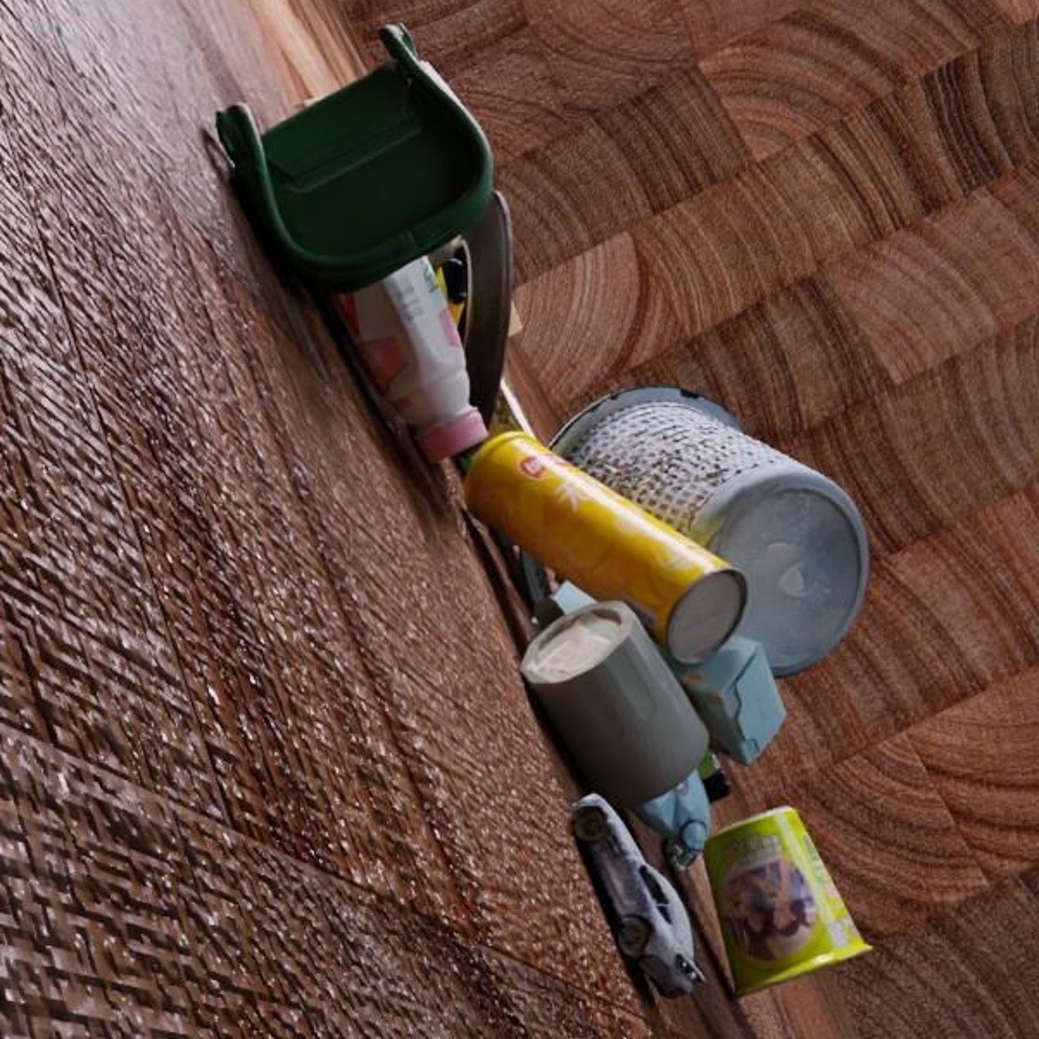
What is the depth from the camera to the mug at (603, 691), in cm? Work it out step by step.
Opposite edges: (562, 616), (667, 792)
True span parallel to the image plane ≈ 13.0 cm
Span in the image = sqrt((667 - 562)^2 + (792 - 616)^2) = 205 px
Focal length ≈ 1580 px
Distance = focal length * true span / span in the image = 1580 * 13.0 / 205 = 100.2 cm
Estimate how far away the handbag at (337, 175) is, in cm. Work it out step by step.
Opposite edges: (248, 217), (465, 107)
True span parallel to the image plane ≈ 13.2 cm
Span in the image = sqrt((465 - 248)^2 + (217 - 107)^2) = 243 px
Distance = focal length * true span / span in the image = 1580 * 13.2 / 243 = 85.8 cm
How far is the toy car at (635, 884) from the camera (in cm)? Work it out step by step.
Opposite edges: (598, 794), (678, 997)
True span parallel to the image plane ≈ 11.8 cm
Span in the image = sqrt((678 - 598)^2 + (997 - 794)^2) = 218 px
Distance = focal length * true span / span in the image = 1580 * 11.8 / 218 = 85.5 cm
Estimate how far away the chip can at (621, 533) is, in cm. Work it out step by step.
Opposite edges: (474, 451), (734, 635)
True span parallel to the image plane ≈ 21.2 cm
Span in the image = sqrt((734 - 474)^2 + (635 - 451)^2) = 319 px
Distance = focal length * true span / span in the image = 1580 * 21.2 / 319 = 105.0 cm
